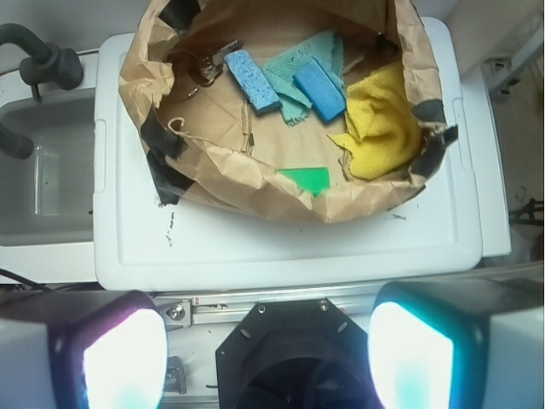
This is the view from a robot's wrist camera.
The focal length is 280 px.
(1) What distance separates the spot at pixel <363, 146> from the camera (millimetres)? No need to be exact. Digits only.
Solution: 286
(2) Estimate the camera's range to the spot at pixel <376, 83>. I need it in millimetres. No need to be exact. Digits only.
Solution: 248
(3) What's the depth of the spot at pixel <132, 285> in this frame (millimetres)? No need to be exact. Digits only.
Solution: 282
